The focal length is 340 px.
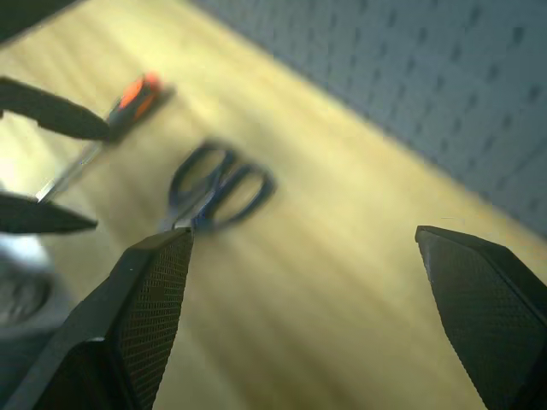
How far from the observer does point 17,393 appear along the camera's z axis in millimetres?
54

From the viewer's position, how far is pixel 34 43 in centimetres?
43.3

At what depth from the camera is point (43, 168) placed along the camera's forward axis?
0.34m

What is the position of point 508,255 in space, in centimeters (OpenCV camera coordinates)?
(5.3, 1.1, 7.3)

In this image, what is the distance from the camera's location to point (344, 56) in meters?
0.28

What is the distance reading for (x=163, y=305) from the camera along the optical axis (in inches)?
3.12

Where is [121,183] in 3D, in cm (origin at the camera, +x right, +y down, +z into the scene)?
(-14.0, -2.0, 32.2)

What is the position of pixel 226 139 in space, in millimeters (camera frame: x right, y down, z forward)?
(-42, -63, 330)

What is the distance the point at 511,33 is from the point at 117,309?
21.9 centimetres

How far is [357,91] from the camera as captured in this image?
0.29 m

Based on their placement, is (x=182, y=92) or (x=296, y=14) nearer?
(x=296, y=14)

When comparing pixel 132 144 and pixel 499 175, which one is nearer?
pixel 499 175

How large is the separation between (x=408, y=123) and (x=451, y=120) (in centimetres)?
3.9

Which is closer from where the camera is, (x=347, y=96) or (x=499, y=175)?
(x=499, y=175)

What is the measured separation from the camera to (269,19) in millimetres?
320

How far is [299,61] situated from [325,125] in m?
0.07

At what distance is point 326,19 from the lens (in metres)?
0.27

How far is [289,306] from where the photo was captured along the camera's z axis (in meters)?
0.26

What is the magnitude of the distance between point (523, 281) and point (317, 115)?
0.937 ft

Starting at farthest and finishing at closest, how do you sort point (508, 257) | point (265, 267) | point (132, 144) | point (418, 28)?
point (132, 144), point (265, 267), point (418, 28), point (508, 257)

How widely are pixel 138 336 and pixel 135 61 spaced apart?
40.8 cm

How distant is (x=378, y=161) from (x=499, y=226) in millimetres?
108

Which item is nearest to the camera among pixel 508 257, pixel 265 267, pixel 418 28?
pixel 508 257
